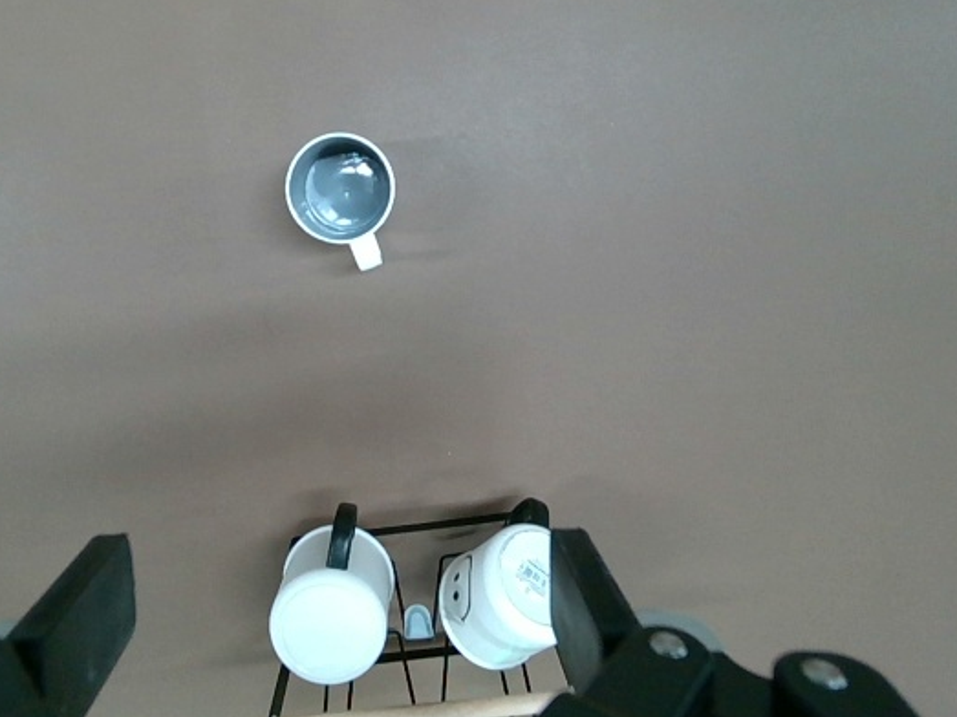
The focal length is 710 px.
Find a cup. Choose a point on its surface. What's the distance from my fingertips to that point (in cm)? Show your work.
Where the fingertips would meet: at (342, 544), depth ≈ 16.4 cm
Cup: at (330, 613), depth ≈ 52.3 cm
Ahead = object depth − fingertip depth = 52.3 − 16.4 = 35.9 cm
Right of the fingertips ≈ -3.3 cm
Down from the fingertips ≈ 18.3 cm
Distance = √(ahead² + right² + down²) = √(35.9² + (-3.3)² + 18.3²) = 40.4 cm
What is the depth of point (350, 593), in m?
0.525
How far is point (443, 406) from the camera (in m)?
0.650
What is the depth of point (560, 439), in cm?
65.2
